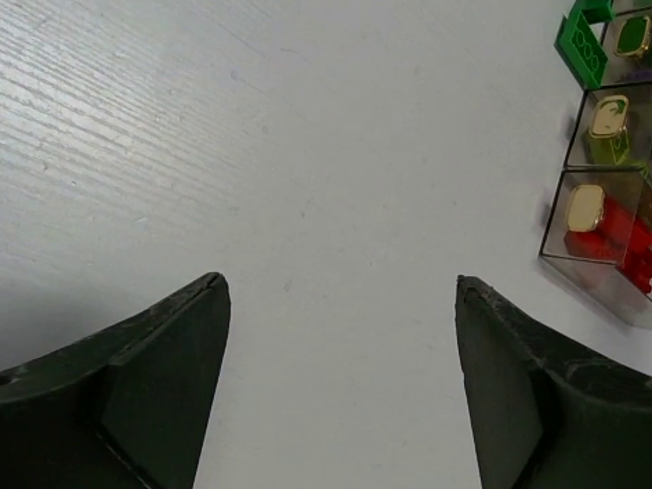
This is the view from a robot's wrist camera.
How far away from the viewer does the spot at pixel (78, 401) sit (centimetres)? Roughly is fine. Estimated at 7 cm.
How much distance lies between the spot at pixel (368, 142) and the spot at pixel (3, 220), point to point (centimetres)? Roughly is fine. It's about 18 cm.
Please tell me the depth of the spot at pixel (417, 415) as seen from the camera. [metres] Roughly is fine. I'd say 0.35 m.
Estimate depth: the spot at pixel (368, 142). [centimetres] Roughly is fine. Somewhere near 30 cm.
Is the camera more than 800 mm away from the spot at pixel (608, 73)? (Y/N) N.
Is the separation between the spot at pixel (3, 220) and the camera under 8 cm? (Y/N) N.
